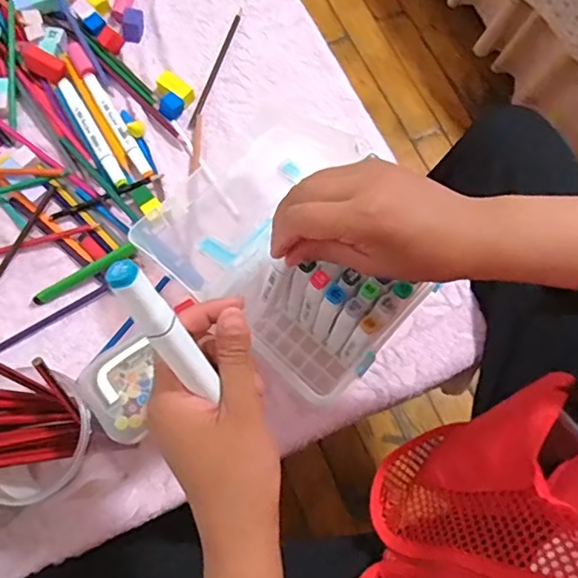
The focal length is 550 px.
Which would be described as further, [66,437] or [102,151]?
[102,151]

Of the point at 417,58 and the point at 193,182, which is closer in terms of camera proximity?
the point at 193,182

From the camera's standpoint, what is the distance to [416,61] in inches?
48.07

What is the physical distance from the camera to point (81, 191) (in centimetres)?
60.2

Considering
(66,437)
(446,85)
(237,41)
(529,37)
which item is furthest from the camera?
(446,85)

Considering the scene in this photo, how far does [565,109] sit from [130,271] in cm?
102.2

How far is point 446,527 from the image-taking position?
1.377ft

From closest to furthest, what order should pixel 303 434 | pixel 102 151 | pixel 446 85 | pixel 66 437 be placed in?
pixel 66 437, pixel 303 434, pixel 102 151, pixel 446 85

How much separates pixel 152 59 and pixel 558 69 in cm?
72.9

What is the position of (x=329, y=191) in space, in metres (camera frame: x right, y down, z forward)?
(0.024, -0.059, 0.331)

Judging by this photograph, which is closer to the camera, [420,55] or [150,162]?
[150,162]

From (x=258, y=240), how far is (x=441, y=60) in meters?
0.98

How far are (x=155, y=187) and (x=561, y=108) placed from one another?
0.81m

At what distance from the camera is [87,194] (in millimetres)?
601

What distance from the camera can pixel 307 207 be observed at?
1.076 feet

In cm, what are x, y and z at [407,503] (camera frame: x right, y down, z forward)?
(10.2, 18.5, 48.5)

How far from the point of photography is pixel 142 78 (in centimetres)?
64.3

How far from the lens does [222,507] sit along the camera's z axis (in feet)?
0.92

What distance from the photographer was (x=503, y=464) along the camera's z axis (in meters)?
0.41

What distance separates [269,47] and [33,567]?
0.60 meters

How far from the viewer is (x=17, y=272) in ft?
1.91

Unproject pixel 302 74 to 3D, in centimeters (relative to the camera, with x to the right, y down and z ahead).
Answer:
(1.6, -25.5, 65.6)

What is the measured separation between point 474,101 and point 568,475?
3.199ft
